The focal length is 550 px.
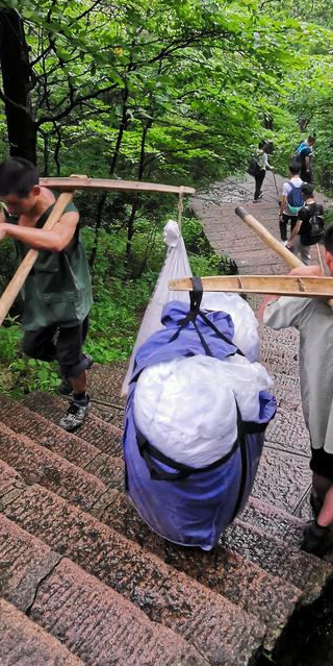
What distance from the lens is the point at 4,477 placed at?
10.4 ft

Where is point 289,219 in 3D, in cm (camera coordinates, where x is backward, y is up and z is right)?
(-898, 190, 205)

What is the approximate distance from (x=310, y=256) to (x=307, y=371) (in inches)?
319

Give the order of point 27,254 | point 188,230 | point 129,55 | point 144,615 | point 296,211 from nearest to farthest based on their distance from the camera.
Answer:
point 144,615 → point 27,254 → point 129,55 → point 296,211 → point 188,230

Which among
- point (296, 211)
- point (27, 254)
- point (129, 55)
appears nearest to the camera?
point (27, 254)

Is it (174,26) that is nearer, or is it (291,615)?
(291,615)

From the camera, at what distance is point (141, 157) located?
7.54 m

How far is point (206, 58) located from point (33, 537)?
5340 millimetres

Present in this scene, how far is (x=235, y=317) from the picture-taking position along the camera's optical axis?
9.63 ft

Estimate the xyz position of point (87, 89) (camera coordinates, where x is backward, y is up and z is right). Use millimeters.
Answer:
(-6826, 3093, -990)

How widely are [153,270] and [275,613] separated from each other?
7257 millimetres

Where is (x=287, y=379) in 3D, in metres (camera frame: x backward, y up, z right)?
(-5.79, -0.48, 1.28)

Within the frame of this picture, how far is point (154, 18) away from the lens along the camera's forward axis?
5488 mm

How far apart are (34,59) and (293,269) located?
4654 millimetres

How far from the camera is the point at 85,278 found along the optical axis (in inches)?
155

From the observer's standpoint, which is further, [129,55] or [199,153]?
[199,153]

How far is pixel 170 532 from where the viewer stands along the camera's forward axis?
105 inches

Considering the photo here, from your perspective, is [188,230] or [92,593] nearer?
[92,593]

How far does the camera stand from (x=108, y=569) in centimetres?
259

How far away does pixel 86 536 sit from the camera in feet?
9.05

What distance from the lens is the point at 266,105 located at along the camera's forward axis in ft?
22.8

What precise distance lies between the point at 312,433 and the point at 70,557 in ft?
4.33

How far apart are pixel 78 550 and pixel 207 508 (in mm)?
684
